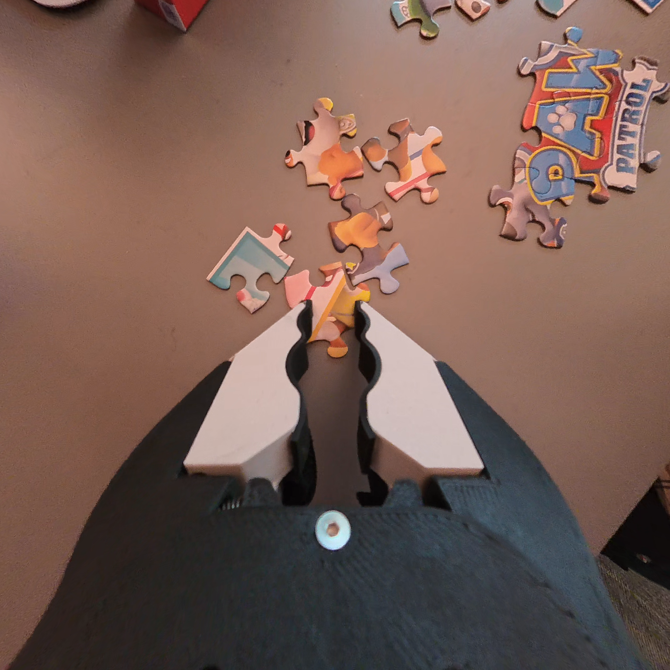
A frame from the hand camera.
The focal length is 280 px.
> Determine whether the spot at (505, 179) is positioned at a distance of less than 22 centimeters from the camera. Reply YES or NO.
YES
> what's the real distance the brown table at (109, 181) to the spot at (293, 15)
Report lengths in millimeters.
roughly 146 millimeters
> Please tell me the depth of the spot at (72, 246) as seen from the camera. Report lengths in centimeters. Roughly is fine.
roughly 16 centimeters
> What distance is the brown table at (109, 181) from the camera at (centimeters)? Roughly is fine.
roughly 16 centimeters
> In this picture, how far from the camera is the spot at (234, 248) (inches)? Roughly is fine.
roughly 6 inches
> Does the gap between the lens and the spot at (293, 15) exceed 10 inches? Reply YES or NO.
NO
